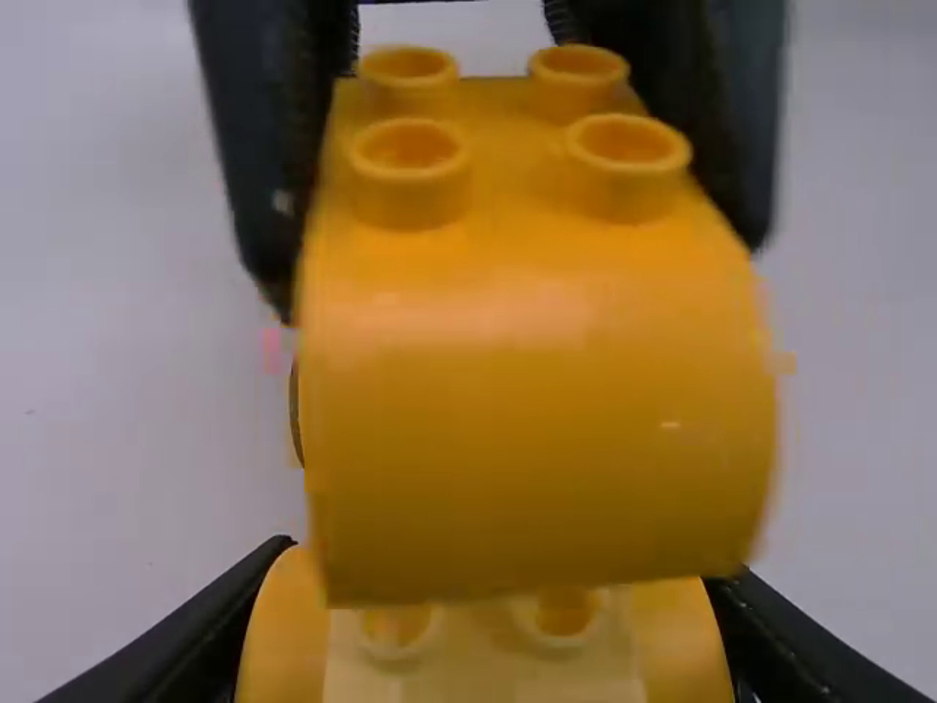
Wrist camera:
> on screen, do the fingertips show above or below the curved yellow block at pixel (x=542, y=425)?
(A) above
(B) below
(B) below
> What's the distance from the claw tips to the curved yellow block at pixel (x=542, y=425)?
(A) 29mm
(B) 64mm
(B) 64mm
